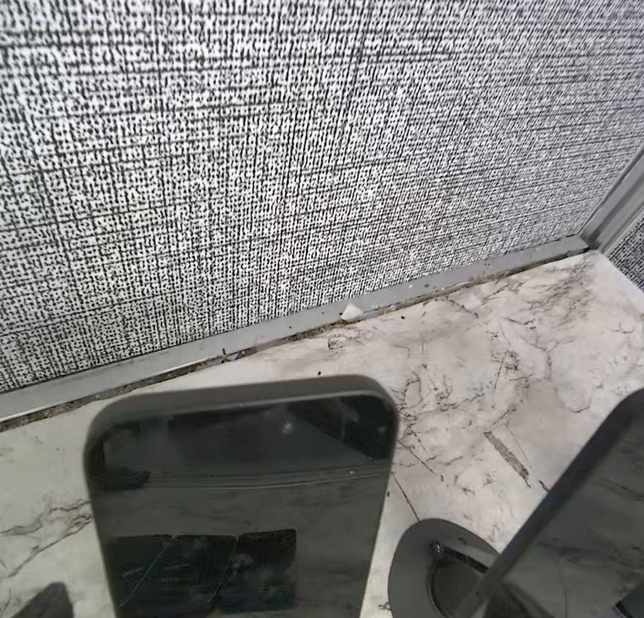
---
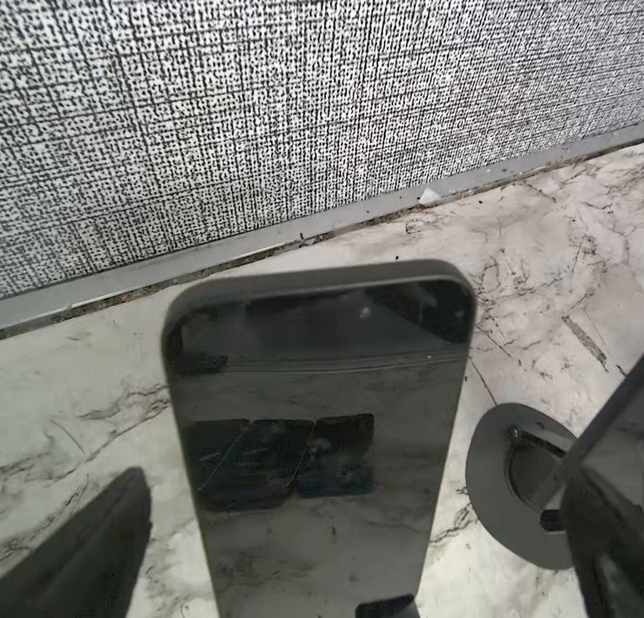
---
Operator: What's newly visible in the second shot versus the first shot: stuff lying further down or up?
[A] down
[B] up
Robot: [A] down
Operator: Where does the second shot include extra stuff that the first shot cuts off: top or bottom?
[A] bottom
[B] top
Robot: [A] bottom
